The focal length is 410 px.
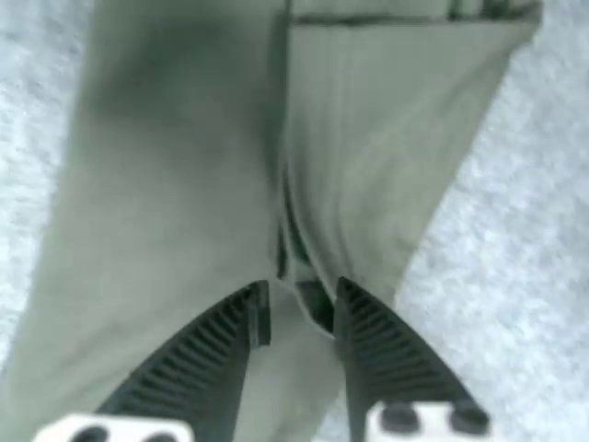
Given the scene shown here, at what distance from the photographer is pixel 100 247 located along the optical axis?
0.184 metres

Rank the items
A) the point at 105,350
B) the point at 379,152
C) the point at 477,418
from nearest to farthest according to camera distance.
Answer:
the point at 477,418 → the point at 379,152 → the point at 105,350

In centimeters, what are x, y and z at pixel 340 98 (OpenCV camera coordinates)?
(1.7, -4.5, 15.1)

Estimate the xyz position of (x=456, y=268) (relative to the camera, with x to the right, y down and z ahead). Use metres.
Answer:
(0.072, 0.021, 0.185)

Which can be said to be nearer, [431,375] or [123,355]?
[431,375]

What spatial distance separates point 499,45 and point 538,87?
0.92 inches

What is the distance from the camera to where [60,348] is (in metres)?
0.204

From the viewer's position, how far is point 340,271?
169 mm

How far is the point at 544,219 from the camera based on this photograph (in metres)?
0.176

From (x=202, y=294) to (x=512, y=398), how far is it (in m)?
0.164

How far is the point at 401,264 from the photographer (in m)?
0.184

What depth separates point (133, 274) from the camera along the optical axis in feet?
0.619

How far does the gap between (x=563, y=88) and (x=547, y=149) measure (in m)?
0.023

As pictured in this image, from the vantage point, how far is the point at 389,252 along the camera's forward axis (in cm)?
17.7

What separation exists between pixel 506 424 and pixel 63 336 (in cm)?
22.9

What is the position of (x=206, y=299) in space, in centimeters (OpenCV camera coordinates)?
(-4.0, 3.6, 19.3)

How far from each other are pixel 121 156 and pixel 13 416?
15.9 cm

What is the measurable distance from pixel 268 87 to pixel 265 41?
1.6 centimetres

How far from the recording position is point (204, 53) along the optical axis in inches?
6.14

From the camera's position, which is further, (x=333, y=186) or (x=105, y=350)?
(x=105, y=350)

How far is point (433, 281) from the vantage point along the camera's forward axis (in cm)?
18.8

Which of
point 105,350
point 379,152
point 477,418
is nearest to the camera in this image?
point 477,418
